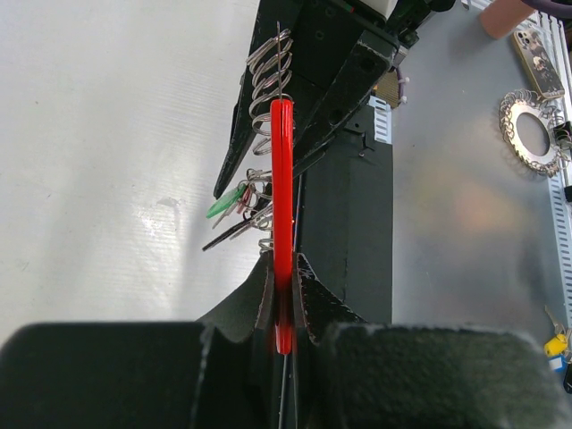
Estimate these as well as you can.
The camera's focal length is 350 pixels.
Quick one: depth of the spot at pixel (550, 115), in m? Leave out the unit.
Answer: 0.655
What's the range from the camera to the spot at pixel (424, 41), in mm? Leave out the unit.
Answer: 583
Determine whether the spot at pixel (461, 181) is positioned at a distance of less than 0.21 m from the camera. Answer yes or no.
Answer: No
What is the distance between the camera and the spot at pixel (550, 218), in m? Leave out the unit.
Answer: 0.590
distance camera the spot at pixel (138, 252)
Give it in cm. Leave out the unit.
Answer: 34.7
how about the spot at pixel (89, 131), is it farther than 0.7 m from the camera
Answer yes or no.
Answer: No
